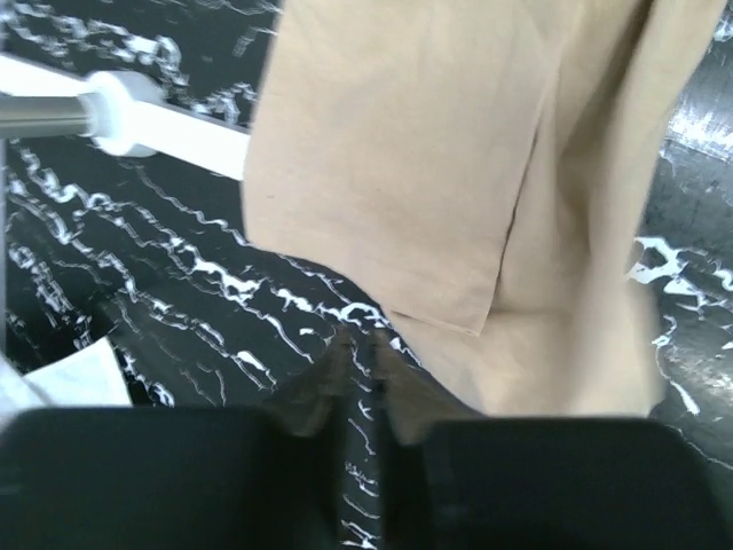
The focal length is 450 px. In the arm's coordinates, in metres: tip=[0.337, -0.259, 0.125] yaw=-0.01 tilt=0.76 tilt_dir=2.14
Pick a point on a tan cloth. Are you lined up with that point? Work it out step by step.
Tan cloth: pixel (454, 151)
Spot straight below the gripper: (452, 273)
Gap right in the image ~ -0.002 m
Gap up in the image ~ 0.062 m
Image right, in the arm's axes = (cos(yaw), sin(yaw)) = (cos(-0.01), sin(-0.01)) = (1.000, -0.010)
Image up, in the arm's axes = (-sin(yaw), cos(yaw)) = (0.010, 1.000)
Move = gap right * image right + gap up * image up = -0.002 * (1.000, -0.010) + 0.062 * (0.010, 1.000) = (-0.001, 0.062) m
Goal = tip + move = (0.337, -0.259) + (-0.001, 0.062) = (0.336, -0.197) m
Length of the move = sqrt((-0.001)**2 + 0.062**2) = 0.062 m
Lined up (within 0.02 m)? 0.062 >= 0.02, so no
